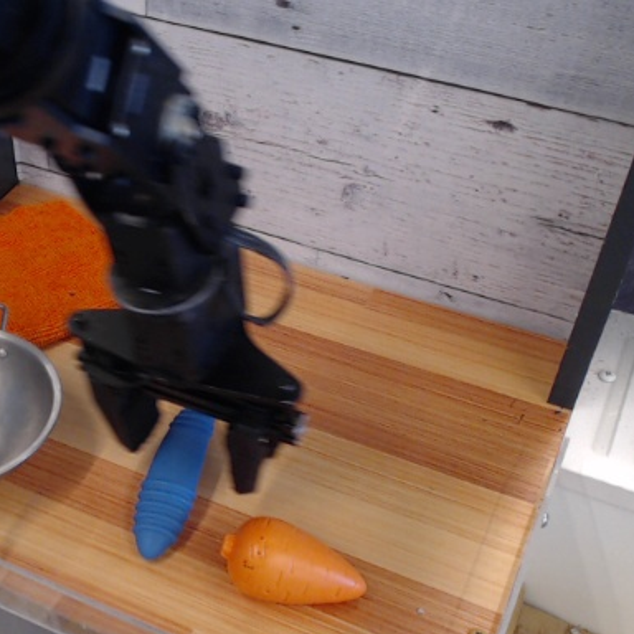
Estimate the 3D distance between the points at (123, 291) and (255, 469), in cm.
9.7
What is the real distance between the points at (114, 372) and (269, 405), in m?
0.069
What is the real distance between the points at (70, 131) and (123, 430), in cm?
19.5
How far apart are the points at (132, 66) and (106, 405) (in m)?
0.183
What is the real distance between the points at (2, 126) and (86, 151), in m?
0.024
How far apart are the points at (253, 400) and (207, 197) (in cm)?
9.0
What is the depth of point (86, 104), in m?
0.255
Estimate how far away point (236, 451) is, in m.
0.396
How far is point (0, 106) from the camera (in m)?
0.226
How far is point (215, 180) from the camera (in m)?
0.324
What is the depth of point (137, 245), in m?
0.332
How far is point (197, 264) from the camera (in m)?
0.349
